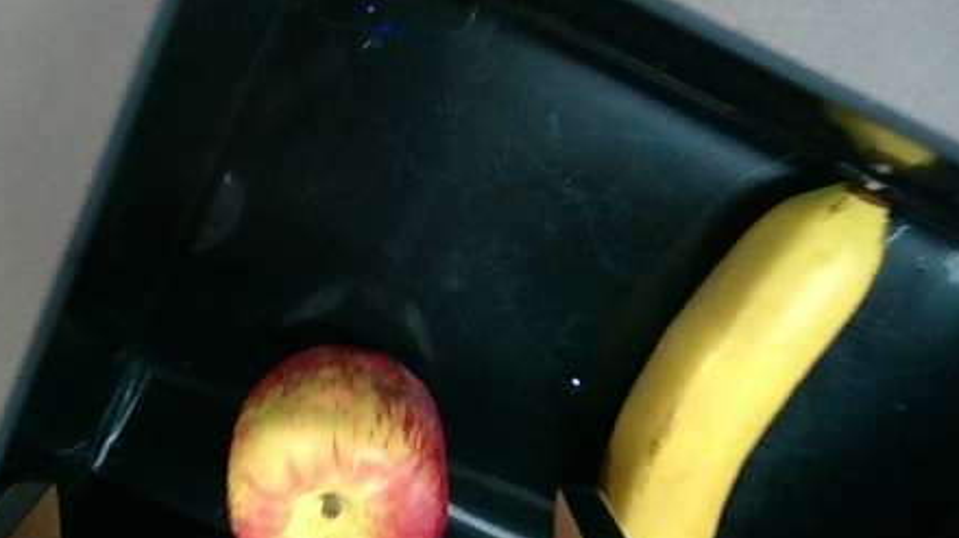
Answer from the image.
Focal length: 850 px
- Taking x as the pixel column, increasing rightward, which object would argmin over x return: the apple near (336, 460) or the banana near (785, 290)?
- The apple.
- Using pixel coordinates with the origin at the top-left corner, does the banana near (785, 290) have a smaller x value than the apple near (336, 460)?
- No.
